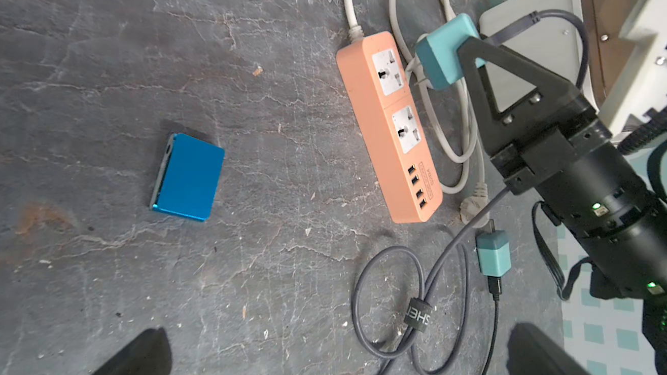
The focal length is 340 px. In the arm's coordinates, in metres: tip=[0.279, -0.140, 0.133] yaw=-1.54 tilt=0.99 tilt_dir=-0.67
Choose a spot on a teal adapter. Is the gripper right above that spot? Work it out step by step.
Teal adapter: at (436, 49)
Going straight down, the gripper lands at: (174, 299)
Gap right in the image ≈ 0.148 m
Gap up in the image ≈ 0.161 m
Image right, in the arm's axes = (cos(yaw), sin(yaw)) = (cos(-1.54), sin(-1.54)) = (0.031, -1.000)
Image up, in the arm's axes = (-sin(yaw), cos(yaw)) = (1.000, 0.031)
Move = gap right × image right + gap up × image up = 0.148 × (0.031, -1.000) + 0.161 × (1.000, 0.031) = (0.166, -0.143) m
Goal = tip + move = (0.279, -0.140) + (0.166, -0.143) = (0.445, -0.283) m
Length of the move = √(0.166² + (-0.143)²) = 0.219 m
Lined up (within 0.02 m)? 0.219 ≥ 0.02, so no
